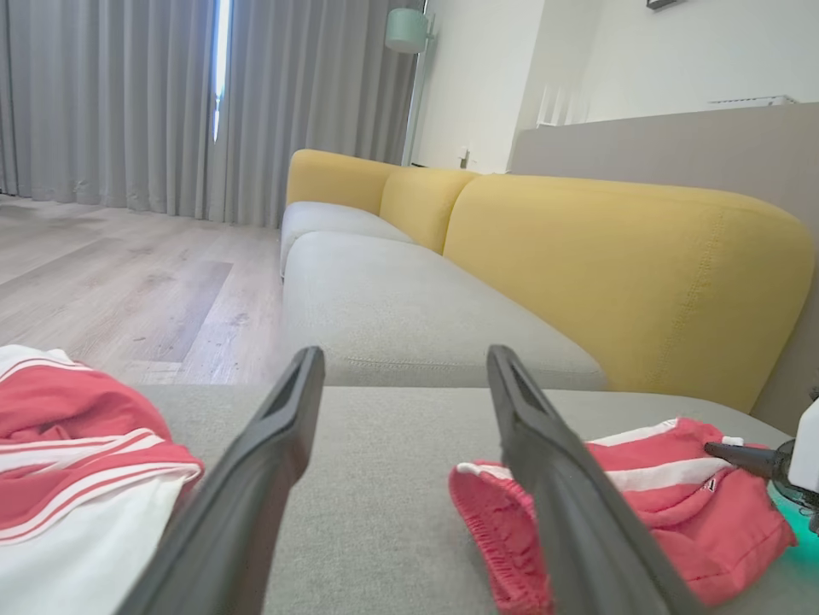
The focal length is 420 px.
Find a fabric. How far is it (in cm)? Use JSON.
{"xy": [662, 270], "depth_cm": 73.1}
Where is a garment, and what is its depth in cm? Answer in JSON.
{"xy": [699, 502], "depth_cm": 29.6}
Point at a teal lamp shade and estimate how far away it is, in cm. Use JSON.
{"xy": [404, 37], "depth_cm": 284.3}
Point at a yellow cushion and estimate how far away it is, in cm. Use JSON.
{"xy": [420, 189], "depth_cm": 205.2}
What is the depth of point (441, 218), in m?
1.768
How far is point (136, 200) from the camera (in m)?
3.185
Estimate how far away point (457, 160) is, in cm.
243.4
